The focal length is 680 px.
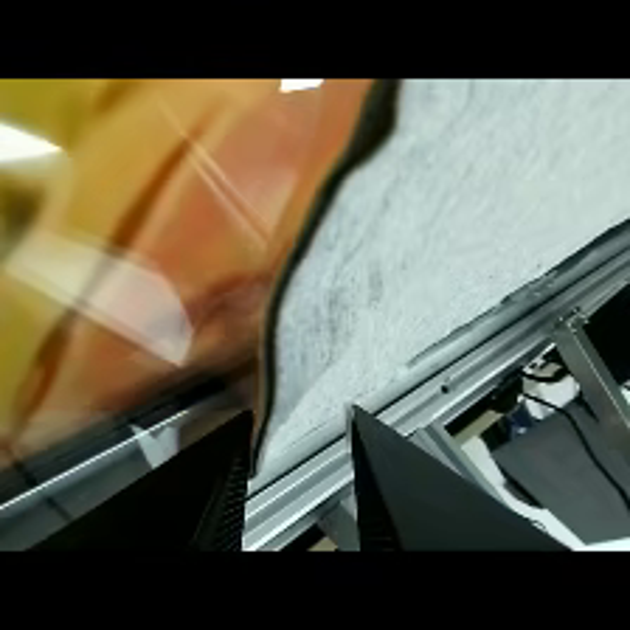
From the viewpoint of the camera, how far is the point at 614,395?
0.495 metres

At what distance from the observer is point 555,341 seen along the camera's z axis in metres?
0.510

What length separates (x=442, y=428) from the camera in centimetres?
44.5

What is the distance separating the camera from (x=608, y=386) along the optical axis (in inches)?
19.54

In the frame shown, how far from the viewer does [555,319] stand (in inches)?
19.40
